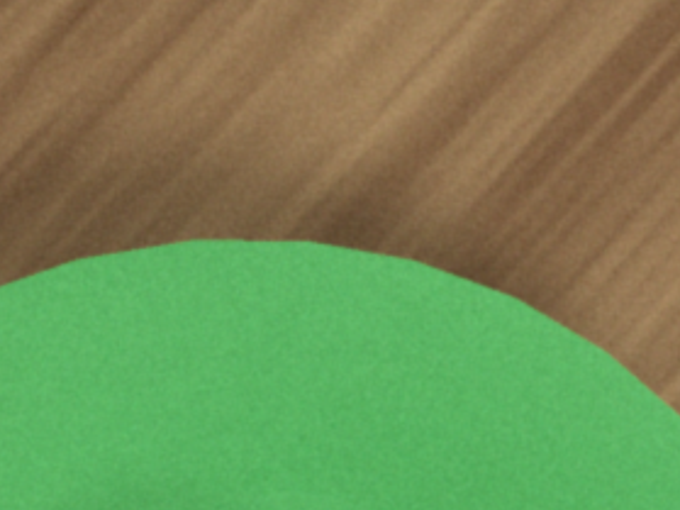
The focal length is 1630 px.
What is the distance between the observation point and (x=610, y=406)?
24.1cm

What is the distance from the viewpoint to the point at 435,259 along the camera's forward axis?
257 millimetres

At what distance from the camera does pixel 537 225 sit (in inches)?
10.15

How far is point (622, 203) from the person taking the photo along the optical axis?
259mm
